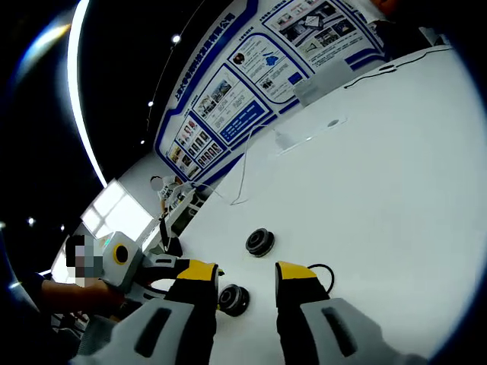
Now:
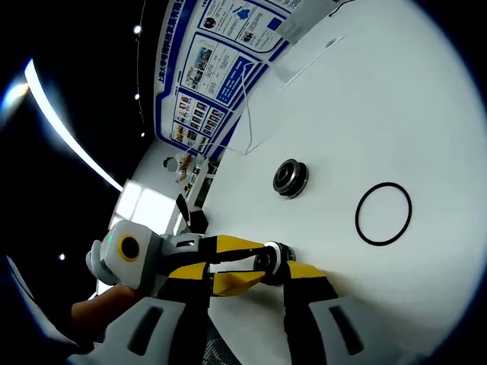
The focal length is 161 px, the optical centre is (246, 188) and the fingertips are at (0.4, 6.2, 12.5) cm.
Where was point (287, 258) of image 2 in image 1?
[243, 299]
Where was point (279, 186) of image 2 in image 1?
[250, 247]
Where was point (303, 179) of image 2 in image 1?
[269, 246]
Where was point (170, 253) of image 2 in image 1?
[150, 266]
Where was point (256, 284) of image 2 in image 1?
[218, 312]
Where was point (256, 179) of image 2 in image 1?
[233, 232]
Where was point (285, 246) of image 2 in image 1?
[244, 290]
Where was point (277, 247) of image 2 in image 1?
[237, 289]
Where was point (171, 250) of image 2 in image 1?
[151, 264]
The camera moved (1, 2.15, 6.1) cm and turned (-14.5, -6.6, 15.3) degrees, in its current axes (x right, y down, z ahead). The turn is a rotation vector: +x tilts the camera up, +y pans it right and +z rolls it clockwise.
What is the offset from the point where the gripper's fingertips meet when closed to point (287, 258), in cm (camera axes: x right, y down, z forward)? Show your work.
In image 1: (243, 299)
Lens distortion: too large to triangulate
Estimated depth: about 12.5 cm
Right of the camera: about 3.5 cm
Down from the camera: about 5.9 cm
From the fingertips = (right, down, depth) - fingertips = (3.5, 5.9, 12.5) - (0.4, 6.2, 12.5) = (3.1, -0.3, 0.0) cm
If I closed now, would that point be between the fingertips? maybe
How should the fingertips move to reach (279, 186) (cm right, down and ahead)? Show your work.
In image 1: (250, 247)
Lens distortion: too large to triangulate
Estimated depth: about 17.4 cm
Right of the camera = (x - centre x) * depth / focal length = (279 - 246) * 17.4 / 161 = 3.6 cm
Down from the camera = (y - centre y) * depth / focal length = (186 - 188) * 17.4 / 161 = -0.2 cm
From the fingertips = (right, down, depth) - fingertips = (3.6, -0.2, 17.4) - (0.4, 6.2, 12.5) = (3.2, -6.4, 4.9) cm
If I closed now, would that point be between the fingertips? no
